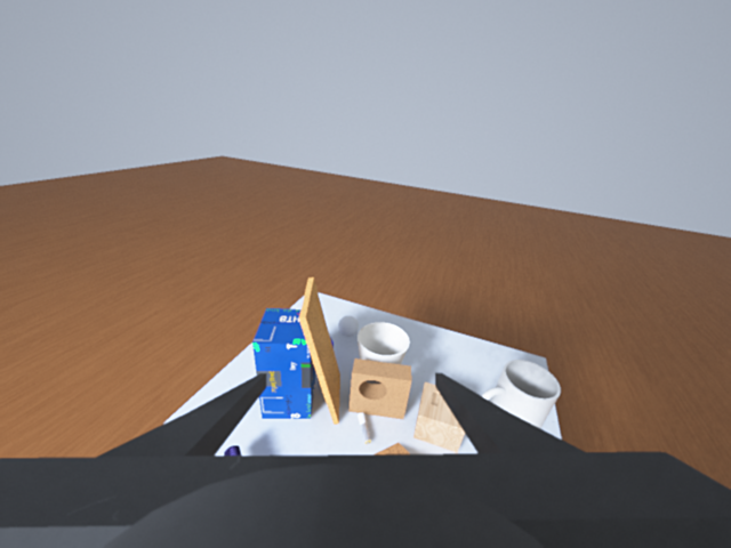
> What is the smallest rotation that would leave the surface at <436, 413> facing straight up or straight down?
1 degree
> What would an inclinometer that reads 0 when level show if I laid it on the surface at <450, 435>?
90 degrees
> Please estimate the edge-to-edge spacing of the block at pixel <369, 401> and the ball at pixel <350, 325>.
13.5 centimeters
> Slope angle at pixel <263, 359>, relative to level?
90 degrees
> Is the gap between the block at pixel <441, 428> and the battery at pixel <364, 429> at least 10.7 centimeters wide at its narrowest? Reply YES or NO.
NO
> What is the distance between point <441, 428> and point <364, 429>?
10.8 centimeters
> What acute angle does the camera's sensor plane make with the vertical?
28 degrees
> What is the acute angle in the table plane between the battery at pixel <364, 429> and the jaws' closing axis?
79 degrees
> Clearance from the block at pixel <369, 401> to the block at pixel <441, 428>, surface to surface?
1.9 centimeters
